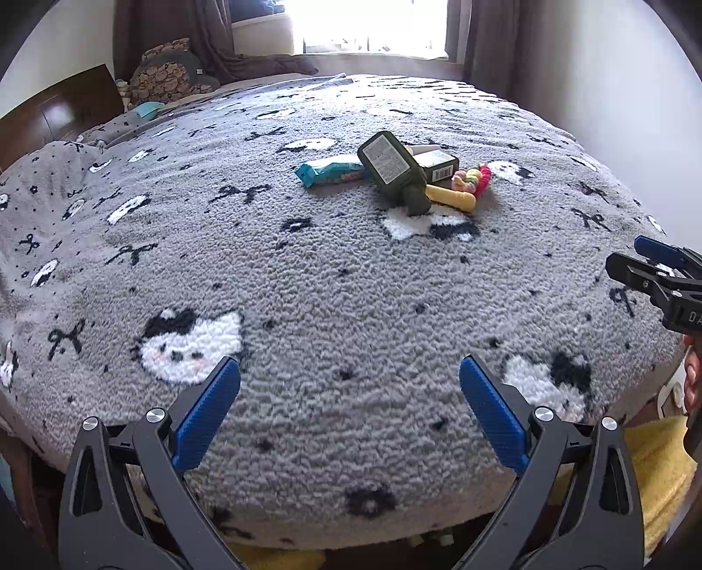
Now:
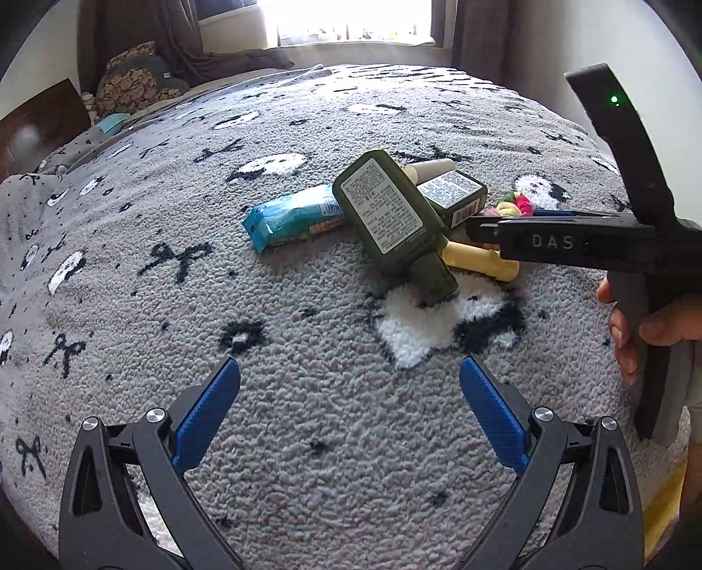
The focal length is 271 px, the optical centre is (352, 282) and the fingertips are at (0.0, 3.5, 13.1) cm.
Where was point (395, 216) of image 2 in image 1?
[394, 164]
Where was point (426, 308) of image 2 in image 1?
[412, 216]
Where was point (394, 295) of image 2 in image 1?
[392, 210]
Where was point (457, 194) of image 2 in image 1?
[437, 161]
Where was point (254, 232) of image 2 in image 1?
[304, 176]
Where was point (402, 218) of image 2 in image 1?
[398, 165]
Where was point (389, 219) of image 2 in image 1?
[390, 166]
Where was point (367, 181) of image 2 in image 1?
[378, 147]
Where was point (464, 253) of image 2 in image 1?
[438, 191]
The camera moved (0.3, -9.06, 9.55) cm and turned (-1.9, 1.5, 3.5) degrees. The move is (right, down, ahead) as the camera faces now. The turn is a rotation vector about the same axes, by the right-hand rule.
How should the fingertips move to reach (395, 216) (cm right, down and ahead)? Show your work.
Same point in image 1: (394, 164)
Lens distortion: too large to triangulate
Estimated depth ≈ 15.4 cm
Right of the camera = (x − centre x) × depth / focal length = (395 − 352) × 15.4 / 271 = 2.4 cm
Down from the camera = (y − centre y) × depth / focal length = (216 − 282) × 15.4 / 271 = -3.8 cm
From the fingertips = (right, down, depth) − fingertips = (2.4, -3.8, 15.4) − (0.0, 3.5, 13.1) = (2.4, -7.3, 2.3) cm
If I closed now, would that point be between the fingertips? no
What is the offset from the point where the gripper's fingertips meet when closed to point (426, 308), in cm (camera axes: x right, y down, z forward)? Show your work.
Same point in image 1: (412, 216)
Lens distortion: small
With the camera's turn undone = (412, 216) rotated by (1.9, -1.5, -3.5) degrees = (401, 203)
Parallax in y = 203 − 308 = -105 px
Pixels from centre = 203 − 282 = -79 px
Depth = (focal length × move down − pixels from centre × move ahead) / parallax = (271 × (-9.06) − (-79) × 9.55) / (-105) = (-2455.26 − (-754.45)) / (-105) = -1700.81 / (-105) = 16.2 cm
Right of the camera ≈ 4.6 cm
Down from the camera ≈ 1.6 cm
From the fingertips = (right, down, depth) − fingertips = (4.6, 1.6, 16.2) − (0.0, 3.5, 13.1) = (4.6, -1.9, 3.1) cm
If I closed now, would that point be between the fingertips? no
